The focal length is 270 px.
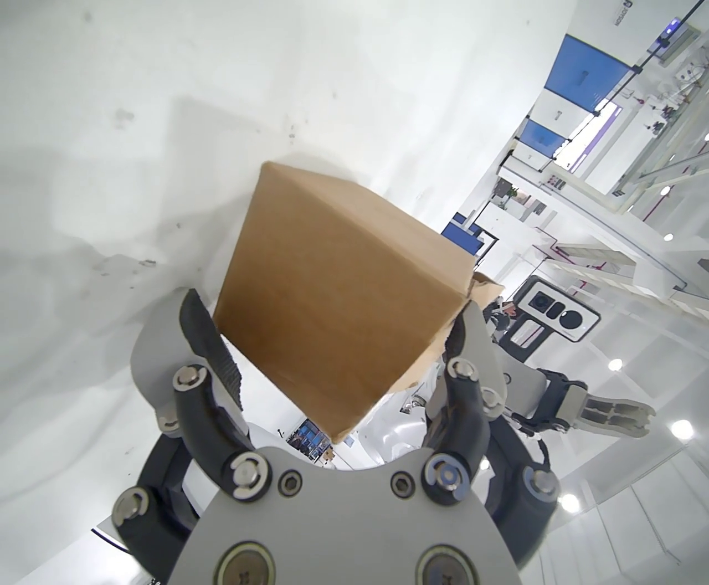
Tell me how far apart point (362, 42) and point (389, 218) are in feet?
0.208

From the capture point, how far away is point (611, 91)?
9.521 ft

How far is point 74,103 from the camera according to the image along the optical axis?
4.4 centimetres

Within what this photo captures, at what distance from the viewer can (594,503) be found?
4624mm

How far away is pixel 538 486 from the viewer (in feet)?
0.216

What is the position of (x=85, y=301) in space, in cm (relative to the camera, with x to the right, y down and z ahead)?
(-7.3, 0.0, 7.0)

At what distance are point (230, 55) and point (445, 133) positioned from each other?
213 mm

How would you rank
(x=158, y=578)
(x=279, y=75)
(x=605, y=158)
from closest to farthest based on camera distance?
(x=158, y=578) → (x=279, y=75) → (x=605, y=158)

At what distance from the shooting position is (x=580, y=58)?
9.163 feet

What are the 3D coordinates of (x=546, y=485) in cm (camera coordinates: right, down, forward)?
(5.3, 4.9, 6.6)

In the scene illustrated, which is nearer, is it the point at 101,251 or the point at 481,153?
the point at 101,251

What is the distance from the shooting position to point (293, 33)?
0.227ft

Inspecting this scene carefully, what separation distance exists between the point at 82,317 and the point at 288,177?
7.6 cm

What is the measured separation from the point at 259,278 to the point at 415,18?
0.126m

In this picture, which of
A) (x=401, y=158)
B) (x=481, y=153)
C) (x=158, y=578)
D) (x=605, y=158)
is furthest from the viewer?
(x=605, y=158)

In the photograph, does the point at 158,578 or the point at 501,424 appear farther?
the point at 501,424

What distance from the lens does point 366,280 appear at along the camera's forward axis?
9.0cm

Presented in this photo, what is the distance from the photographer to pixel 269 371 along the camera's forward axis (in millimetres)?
121

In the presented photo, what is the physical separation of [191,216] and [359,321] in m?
0.065

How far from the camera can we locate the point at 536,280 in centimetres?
24.4

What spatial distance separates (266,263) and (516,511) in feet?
0.351

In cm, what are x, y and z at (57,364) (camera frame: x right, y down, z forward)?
(-8.7, 2.0, 7.4)
